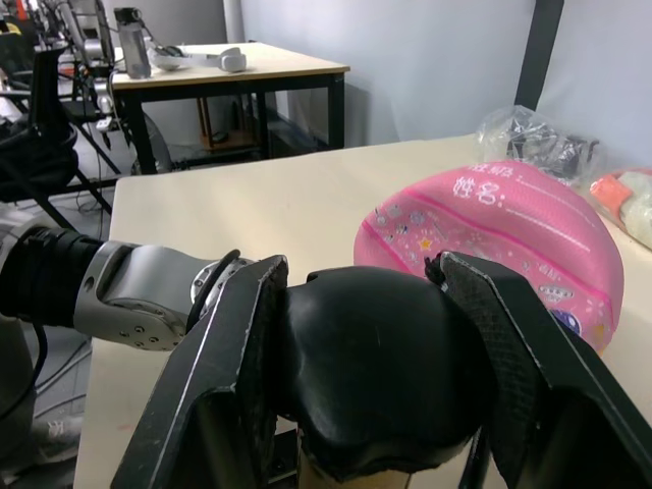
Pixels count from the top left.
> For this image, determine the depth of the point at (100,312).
Around 23cm
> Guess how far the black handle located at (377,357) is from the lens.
Around 7cm
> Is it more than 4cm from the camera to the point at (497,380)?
Yes
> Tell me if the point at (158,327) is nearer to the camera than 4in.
No
